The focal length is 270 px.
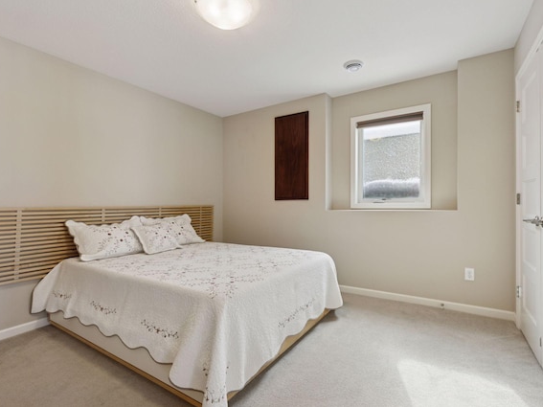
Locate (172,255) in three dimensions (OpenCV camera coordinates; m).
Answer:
(-0.94, 0.50, 2.62)

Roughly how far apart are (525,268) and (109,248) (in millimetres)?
3529

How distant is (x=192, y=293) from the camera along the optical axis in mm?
1552

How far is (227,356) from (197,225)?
270 cm

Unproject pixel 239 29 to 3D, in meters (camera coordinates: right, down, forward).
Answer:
(-0.25, -1.40, 2.18)

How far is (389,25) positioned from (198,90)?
7.22 ft

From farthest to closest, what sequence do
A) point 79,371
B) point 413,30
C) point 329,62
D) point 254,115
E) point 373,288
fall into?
point 254,115, point 373,288, point 329,62, point 413,30, point 79,371

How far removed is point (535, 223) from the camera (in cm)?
176

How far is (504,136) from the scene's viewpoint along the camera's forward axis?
95.8 inches

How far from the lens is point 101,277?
2.05m

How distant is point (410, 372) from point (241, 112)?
374 centimetres

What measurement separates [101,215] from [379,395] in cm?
289

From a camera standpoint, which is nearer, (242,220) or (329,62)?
(329,62)

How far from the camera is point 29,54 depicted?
7.94 feet

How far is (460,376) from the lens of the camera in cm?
167

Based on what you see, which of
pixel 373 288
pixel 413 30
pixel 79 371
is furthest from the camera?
pixel 373 288

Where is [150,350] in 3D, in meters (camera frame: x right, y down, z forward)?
(-0.70, 0.86, 1.59)

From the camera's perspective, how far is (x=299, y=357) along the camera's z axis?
75.5 inches

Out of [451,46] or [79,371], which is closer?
[79,371]

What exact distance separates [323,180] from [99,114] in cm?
263

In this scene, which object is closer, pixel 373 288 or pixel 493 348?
pixel 493 348

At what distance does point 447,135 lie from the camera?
9.42 feet

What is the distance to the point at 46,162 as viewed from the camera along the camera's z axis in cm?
251
